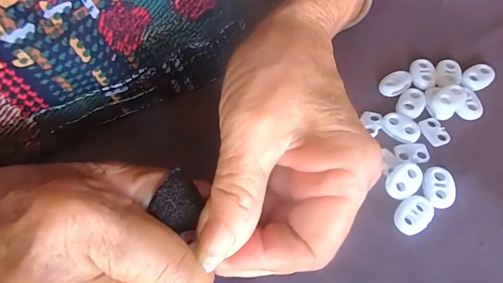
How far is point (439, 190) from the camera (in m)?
0.180
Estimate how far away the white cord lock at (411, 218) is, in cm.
17.7
